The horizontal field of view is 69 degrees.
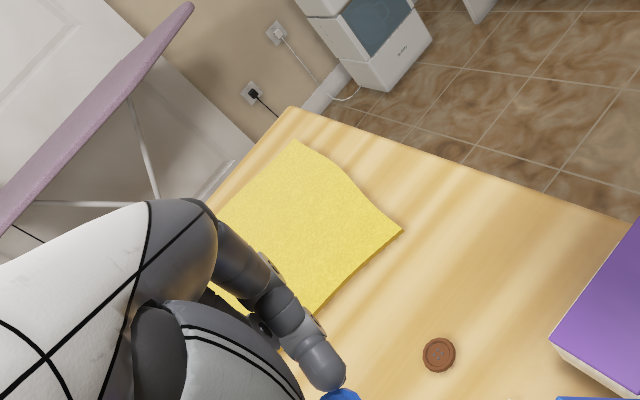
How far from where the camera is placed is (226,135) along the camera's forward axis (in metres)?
2.159

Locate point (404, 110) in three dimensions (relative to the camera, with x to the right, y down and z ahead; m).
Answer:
(0.363, -0.385, 2.016)

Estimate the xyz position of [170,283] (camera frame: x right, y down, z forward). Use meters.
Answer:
(-0.030, 0.017, 0.096)

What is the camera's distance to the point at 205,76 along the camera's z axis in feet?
6.823

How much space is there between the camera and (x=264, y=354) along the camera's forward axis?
0.307 ft

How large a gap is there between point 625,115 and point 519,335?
1363 mm

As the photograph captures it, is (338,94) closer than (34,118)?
No

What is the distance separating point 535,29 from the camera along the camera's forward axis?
5.949ft

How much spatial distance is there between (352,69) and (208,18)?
684 mm

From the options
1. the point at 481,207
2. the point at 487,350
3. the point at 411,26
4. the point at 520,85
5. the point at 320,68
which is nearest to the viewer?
the point at 487,350

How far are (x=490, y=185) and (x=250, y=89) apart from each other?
1950 mm

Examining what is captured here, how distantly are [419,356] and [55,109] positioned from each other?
73.38 inches

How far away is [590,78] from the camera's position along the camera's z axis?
152.0cm

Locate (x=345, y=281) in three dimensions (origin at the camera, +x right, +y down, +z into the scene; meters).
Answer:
(0.022, 0.069, 0.399)

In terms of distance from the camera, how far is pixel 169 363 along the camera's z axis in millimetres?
79

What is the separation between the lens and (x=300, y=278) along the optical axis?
0.432 meters

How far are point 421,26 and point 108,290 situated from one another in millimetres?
2249

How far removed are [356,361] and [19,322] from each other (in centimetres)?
31.3

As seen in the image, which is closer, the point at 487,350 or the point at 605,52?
the point at 487,350

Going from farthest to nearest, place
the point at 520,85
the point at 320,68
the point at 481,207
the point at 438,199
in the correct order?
the point at 320,68 > the point at 520,85 > the point at 438,199 > the point at 481,207

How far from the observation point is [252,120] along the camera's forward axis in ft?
7.418

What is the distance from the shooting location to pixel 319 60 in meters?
2.340

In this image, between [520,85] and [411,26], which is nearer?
[520,85]
